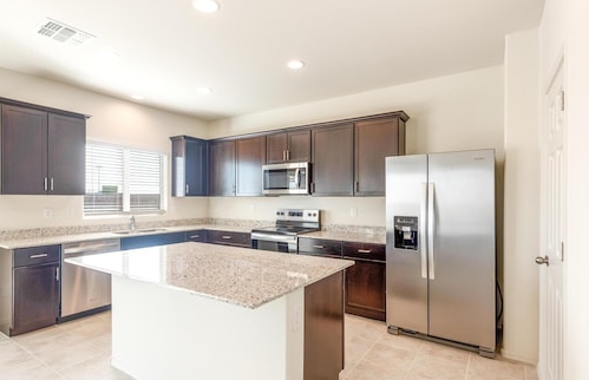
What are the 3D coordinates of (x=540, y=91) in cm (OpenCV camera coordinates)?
(200, -79, 269)

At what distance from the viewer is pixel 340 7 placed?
95.9 inches

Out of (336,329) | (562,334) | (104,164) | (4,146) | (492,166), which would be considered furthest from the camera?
(104,164)

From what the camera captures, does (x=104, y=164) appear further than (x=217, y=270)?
Yes

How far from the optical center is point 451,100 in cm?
377

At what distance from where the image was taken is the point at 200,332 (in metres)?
1.97

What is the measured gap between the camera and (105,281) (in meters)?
3.81

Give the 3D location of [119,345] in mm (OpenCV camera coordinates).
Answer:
(-1392, 1241, 2472)

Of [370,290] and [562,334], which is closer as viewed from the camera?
[562,334]

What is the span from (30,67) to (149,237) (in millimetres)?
2289

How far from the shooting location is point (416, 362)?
2670 mm

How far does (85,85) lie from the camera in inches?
159

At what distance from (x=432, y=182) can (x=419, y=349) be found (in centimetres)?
156

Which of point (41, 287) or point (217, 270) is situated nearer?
point (217, 270)

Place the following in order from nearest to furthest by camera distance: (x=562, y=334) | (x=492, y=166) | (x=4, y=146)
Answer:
(x=562, y=334)
(x=492, y=166)
(x=4, y=146)

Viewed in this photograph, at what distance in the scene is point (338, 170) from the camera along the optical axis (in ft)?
13.5

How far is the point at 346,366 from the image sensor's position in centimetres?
260

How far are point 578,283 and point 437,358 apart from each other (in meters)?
1.78

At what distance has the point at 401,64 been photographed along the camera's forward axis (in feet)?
11.3

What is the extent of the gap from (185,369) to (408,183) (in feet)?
8.20

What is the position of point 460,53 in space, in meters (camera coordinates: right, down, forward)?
(1.61, -1.31, 3.22)

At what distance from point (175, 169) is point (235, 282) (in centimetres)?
404

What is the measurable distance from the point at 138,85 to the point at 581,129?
13.9ft
